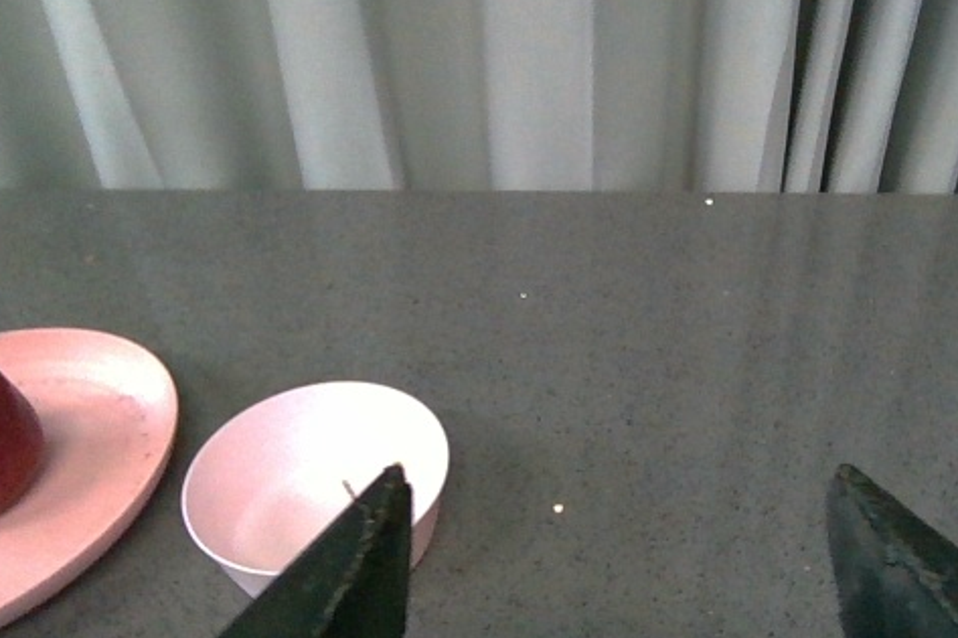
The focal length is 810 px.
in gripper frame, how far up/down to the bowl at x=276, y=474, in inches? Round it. down 8 inches
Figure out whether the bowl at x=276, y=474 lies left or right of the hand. left
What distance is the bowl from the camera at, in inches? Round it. roughly 16 inches
